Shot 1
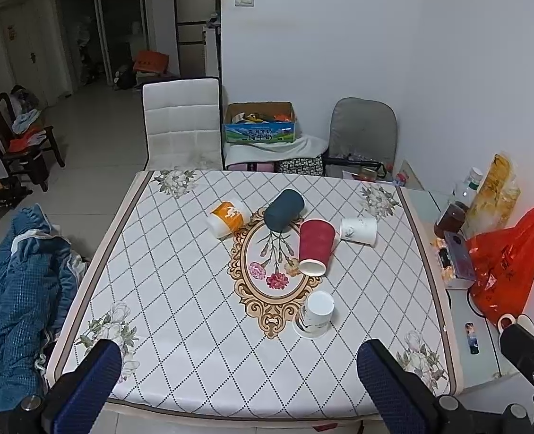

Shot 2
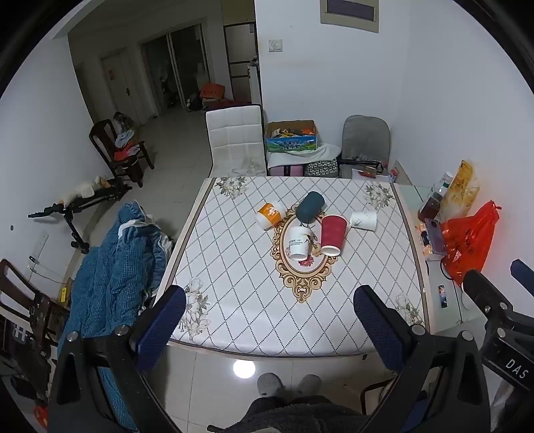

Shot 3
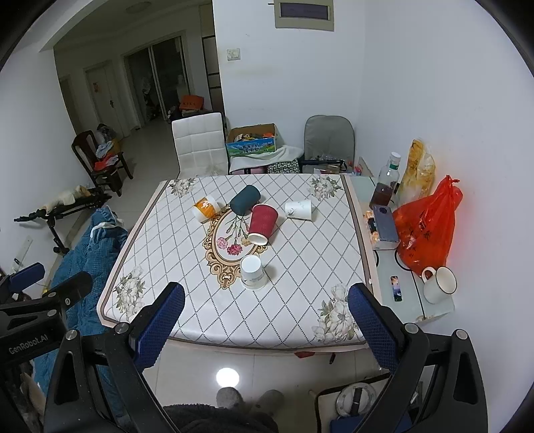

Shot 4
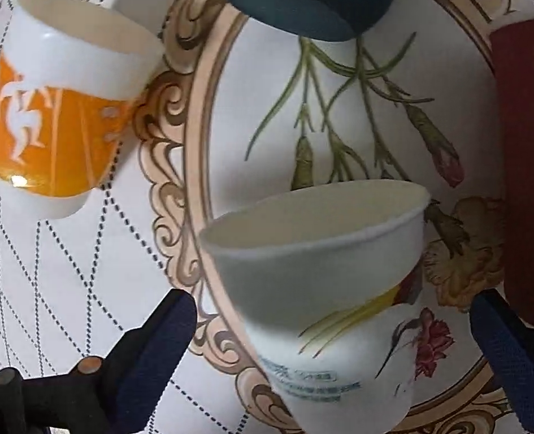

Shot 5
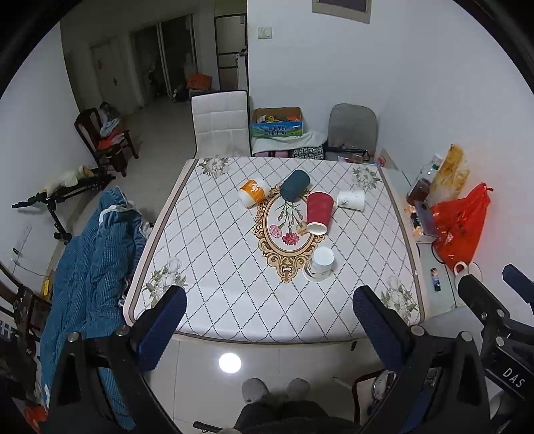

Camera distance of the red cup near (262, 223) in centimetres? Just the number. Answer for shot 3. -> 67.4
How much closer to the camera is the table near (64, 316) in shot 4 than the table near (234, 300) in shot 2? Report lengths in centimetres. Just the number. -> 34.2
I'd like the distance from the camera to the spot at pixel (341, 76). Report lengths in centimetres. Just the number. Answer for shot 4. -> 14.8
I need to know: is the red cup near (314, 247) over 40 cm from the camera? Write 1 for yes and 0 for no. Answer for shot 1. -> 1
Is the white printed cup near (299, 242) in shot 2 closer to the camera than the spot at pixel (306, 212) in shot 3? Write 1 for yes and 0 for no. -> 1
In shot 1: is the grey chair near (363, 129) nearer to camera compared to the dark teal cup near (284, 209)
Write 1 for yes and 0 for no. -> 0
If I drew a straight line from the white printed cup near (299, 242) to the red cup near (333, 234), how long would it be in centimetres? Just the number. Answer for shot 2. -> 10.9
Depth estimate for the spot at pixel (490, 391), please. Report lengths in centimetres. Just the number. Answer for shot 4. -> 15.7
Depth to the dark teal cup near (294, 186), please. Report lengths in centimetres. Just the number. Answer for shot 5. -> 67.1
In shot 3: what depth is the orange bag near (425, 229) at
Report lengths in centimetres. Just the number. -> 49.0
